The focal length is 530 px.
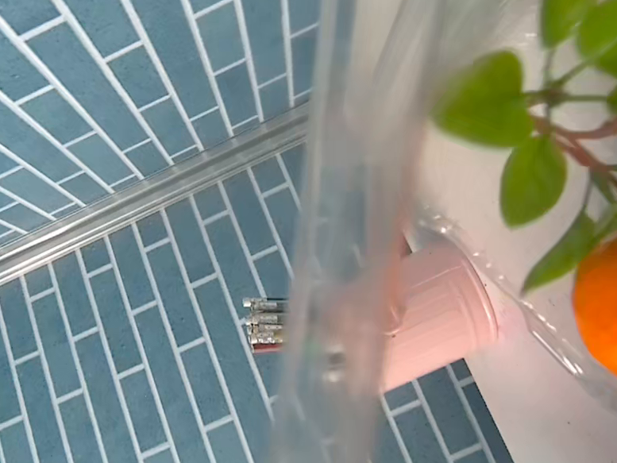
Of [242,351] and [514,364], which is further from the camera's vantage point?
[242,351]

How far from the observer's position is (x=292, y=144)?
2.226 ft

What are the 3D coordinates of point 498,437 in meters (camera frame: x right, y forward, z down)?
(0.192, 0.606, 0.202)

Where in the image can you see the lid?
(331, 147)

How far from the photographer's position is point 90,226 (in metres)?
0.644

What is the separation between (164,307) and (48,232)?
6.92 inches

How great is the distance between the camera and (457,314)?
0.431 meters

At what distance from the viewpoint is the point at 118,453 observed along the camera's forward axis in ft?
1.999

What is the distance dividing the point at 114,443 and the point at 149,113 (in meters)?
0.364

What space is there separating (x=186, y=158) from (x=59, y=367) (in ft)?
0.952

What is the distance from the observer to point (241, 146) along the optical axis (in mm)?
665

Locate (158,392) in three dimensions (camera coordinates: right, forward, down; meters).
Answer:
(-0.182, 0.623, 0.180)

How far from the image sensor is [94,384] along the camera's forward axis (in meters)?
0.625

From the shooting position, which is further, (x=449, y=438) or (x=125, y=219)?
(x=125, y=219)

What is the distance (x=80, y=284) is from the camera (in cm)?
65.0

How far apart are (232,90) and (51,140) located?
0.627 feet

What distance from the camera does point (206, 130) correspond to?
2.023ft
